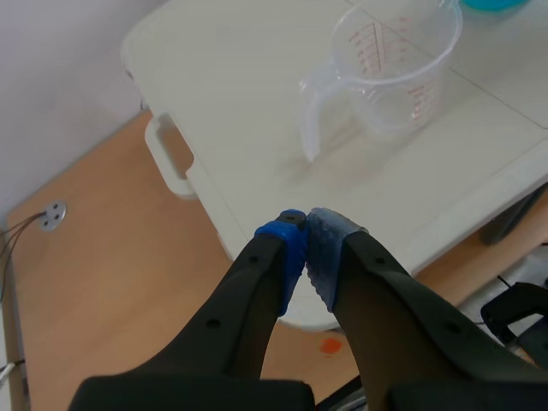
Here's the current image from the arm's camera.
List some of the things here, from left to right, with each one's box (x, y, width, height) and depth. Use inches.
white folding table: [122, 0, 426, 330]; 16.3 in
clear plastic measuring cup: [301, 0, 161, 161]; 12.0 in

